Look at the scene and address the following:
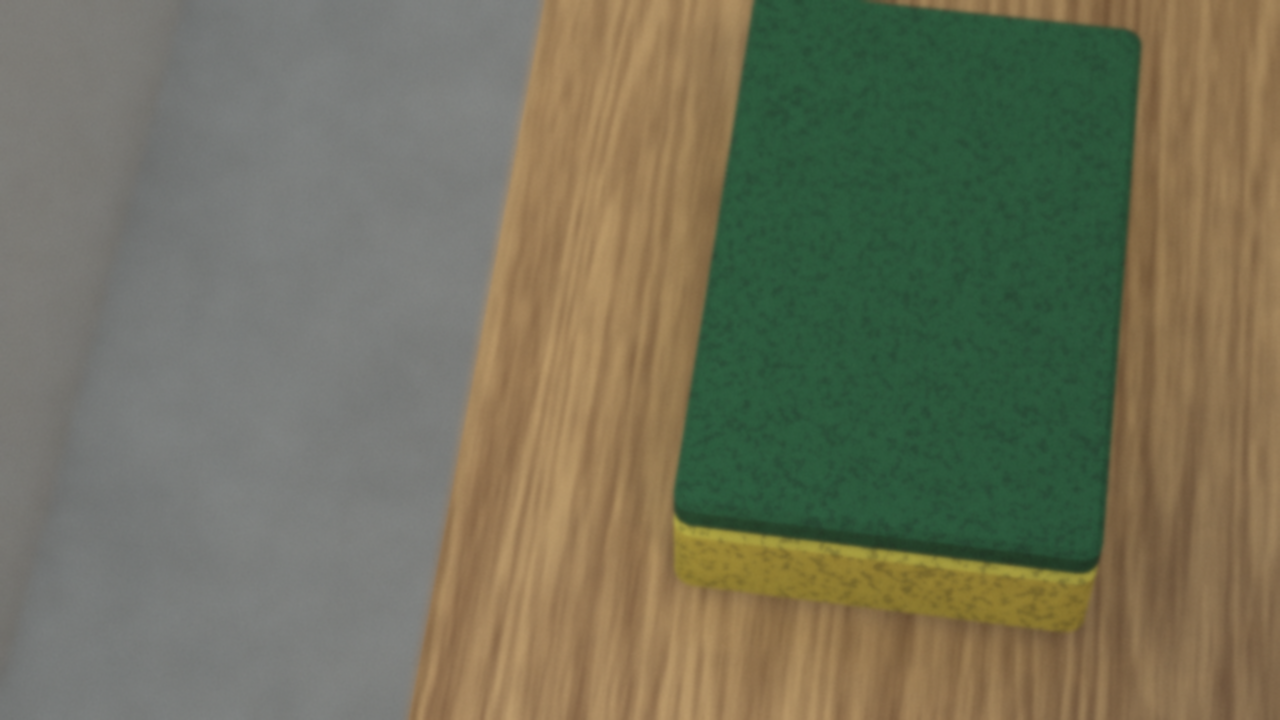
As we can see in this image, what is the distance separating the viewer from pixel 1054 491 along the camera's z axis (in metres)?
0.388

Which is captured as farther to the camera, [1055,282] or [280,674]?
[280,674]

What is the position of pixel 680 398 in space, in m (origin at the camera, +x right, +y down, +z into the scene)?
(0.006, 0.006, 0.424)

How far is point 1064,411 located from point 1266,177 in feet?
0.229

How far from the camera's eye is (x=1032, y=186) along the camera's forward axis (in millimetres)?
413

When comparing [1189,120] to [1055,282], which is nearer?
[1055,282]

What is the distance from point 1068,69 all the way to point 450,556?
0.367ft

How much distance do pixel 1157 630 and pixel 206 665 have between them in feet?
2.877

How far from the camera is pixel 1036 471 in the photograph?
38.9 centimetres

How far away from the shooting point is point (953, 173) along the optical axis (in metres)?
0.414

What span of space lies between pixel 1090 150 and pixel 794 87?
0.043 metres

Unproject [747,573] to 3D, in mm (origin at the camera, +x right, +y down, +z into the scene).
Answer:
(15, 29, 401)

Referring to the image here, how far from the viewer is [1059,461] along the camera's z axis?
390 mm

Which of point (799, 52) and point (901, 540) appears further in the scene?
point (799, 52)

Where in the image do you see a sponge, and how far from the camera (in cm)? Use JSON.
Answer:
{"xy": [913, 314], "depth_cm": 40.2}

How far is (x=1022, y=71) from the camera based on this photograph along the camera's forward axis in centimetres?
42.3

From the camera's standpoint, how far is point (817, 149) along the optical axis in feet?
1.367

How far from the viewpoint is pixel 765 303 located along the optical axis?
0.404m
